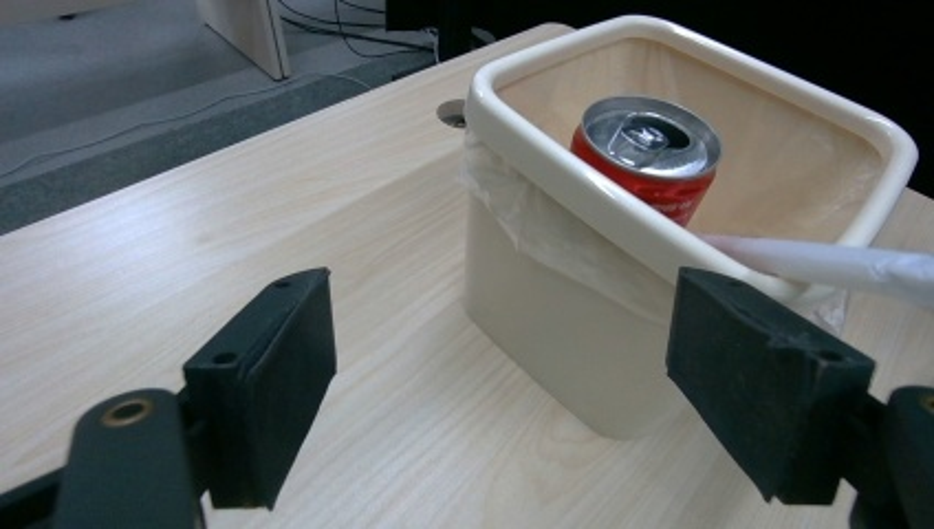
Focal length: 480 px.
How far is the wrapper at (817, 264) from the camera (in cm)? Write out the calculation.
Actual span ≈ 1.1 cm
Endpoints: (814, 282), (821, 243)
Span in pixels = sqrt((821 - 814)^2 + (282 - 243)^2) = 40 px
Distance from the camera = focal length * actual span / span in pixels = 480 * 1.1 / 40 = 13.2 cm
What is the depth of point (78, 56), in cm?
164.9
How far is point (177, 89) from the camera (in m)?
1.579
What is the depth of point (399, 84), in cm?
48.2
